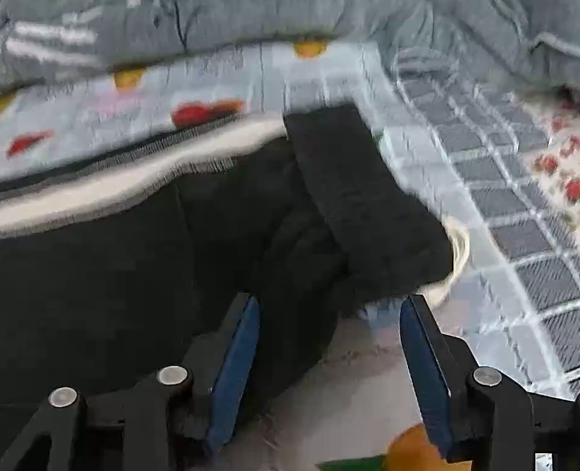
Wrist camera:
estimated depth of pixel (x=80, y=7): 39.2 cm
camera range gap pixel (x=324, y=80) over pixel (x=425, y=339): 31.4 cm
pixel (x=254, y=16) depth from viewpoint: 39.6 cm
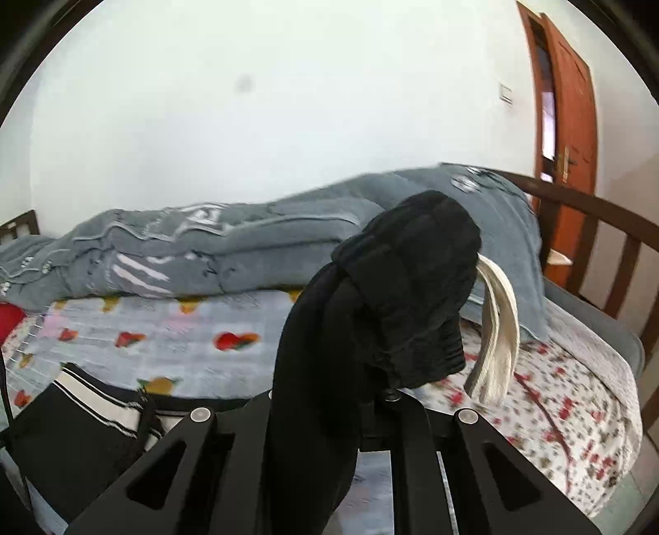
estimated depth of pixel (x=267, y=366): 35.7 cm
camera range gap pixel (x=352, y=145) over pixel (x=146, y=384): 40.4 cm
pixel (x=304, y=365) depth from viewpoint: 7.1 cm
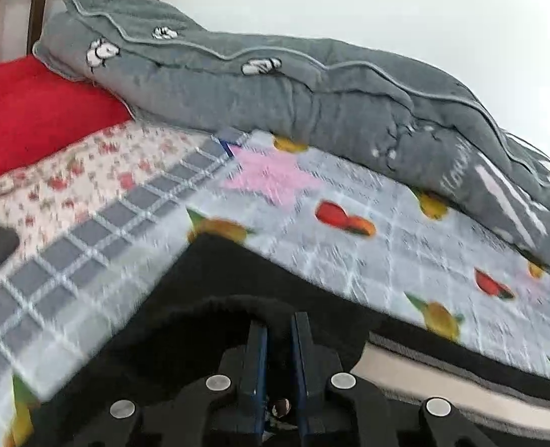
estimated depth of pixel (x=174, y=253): 25.9 cm
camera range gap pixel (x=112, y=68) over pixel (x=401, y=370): 22.1 cm
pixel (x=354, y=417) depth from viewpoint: 6.1 cm
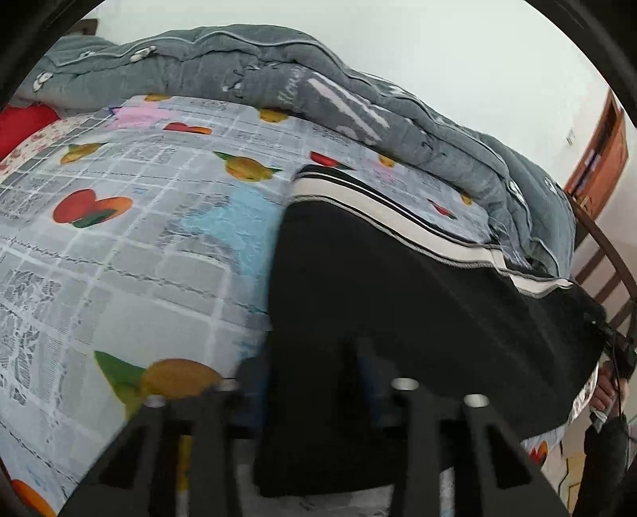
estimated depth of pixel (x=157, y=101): 29.7 cm
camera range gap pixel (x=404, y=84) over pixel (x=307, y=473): 47.5 cm
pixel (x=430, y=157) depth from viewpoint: 43.4 cm
